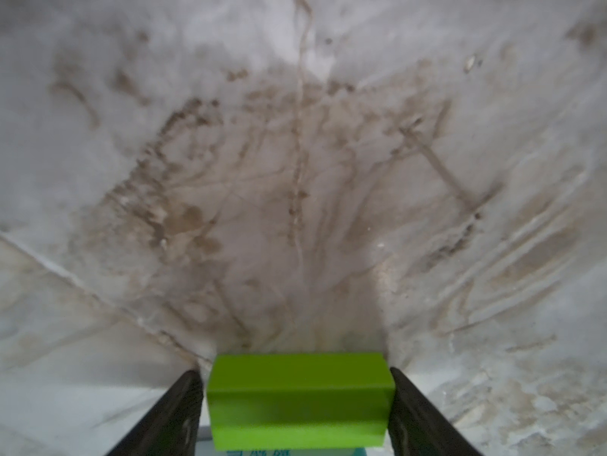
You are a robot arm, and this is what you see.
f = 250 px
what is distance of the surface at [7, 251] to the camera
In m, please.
Close to 0.071m.

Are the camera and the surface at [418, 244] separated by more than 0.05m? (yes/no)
yes

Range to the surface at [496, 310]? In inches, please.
I'd estimate 3.6in.

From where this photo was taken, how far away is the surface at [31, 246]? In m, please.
I'd estimate 0.071m.

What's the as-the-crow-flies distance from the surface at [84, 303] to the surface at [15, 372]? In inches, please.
It's about 1.7in.

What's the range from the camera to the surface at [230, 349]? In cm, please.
Somewhere near 9.0cm.

